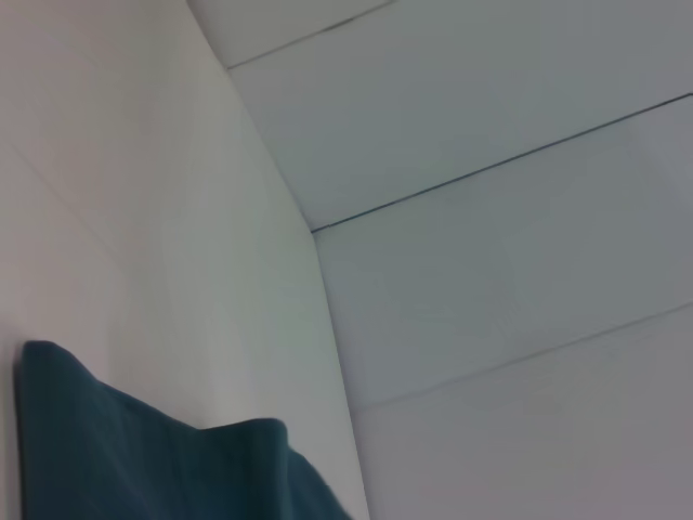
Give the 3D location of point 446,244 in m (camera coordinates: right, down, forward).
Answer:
(0.185, -0.035, 1.137)

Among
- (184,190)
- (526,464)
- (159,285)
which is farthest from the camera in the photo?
(526,464)

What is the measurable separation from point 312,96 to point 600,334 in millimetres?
551

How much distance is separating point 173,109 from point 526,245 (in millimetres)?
653

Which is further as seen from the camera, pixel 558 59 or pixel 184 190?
pixel 558 59

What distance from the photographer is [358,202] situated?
1205mm

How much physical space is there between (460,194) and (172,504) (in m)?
0.938

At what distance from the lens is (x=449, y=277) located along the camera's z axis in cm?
109.5

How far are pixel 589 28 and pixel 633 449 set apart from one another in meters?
0.617

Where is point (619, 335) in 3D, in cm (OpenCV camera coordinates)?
(39.9, 10.1, 94.6)

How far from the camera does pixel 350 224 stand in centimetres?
123.7

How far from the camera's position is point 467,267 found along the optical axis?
109.6 cm

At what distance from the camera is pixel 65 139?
0.403 metres

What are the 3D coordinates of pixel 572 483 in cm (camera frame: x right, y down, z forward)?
(29.7, 28.0, 84.9)

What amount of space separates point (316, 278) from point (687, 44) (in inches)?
27.95

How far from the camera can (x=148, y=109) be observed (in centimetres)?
57.1

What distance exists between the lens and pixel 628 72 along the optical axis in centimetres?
109.1

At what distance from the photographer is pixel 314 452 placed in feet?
2.384

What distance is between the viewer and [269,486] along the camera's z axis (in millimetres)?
370

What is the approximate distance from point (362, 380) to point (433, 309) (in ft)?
0.540

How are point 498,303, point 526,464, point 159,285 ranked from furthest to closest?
point 498,303 → point 526,464 → point 159,285

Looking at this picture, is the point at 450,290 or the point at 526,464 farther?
the point at 450,290

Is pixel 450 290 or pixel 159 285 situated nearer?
pixel 159 285
